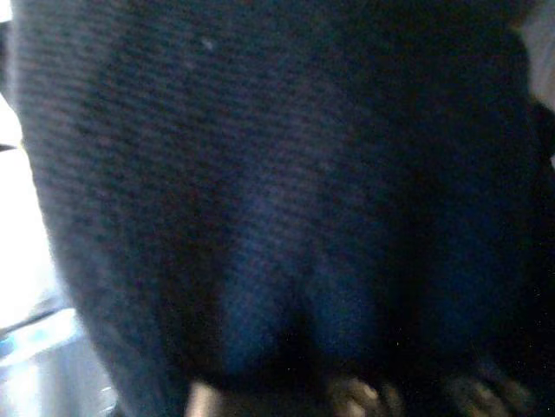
The camera sees point (146,133) at a depth of 63 millimeters.
The camera sees point (84,68) at a depth of 63 millimeters.
The camera sees point (19,37) at a depth of 65 millimeters.
